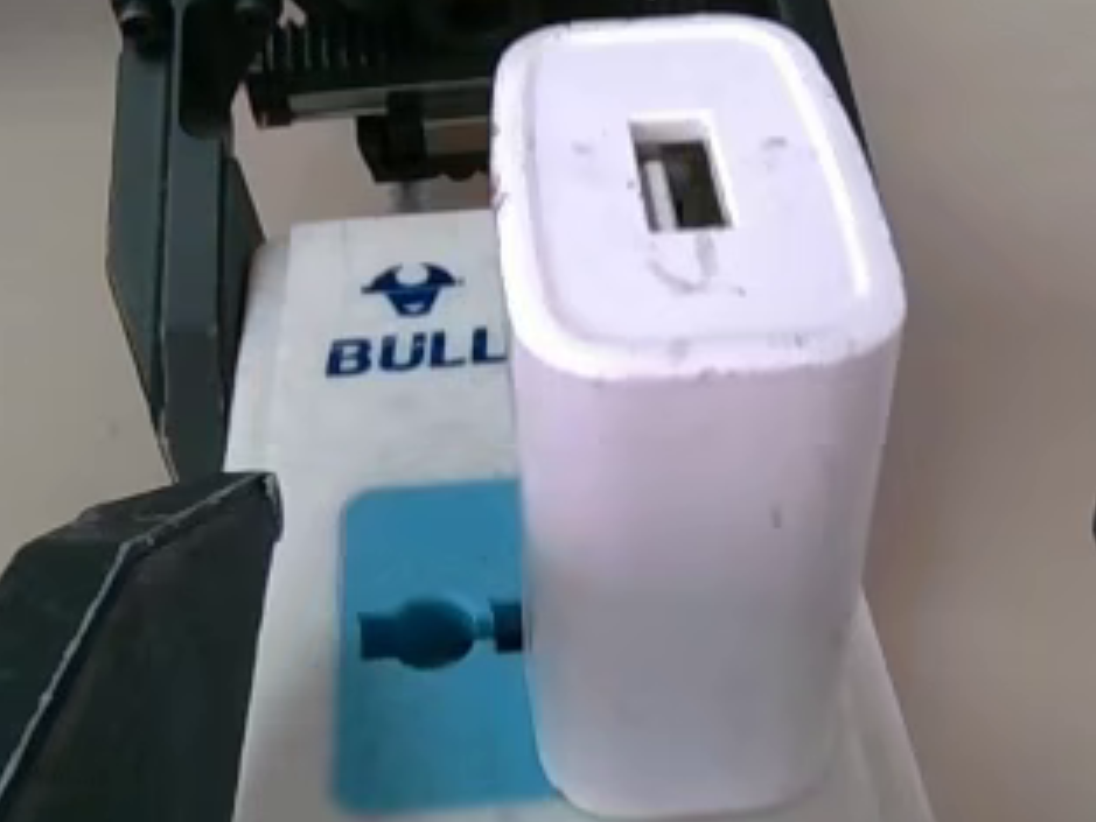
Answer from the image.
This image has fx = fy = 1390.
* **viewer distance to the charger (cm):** 8.7
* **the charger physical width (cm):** 2.5
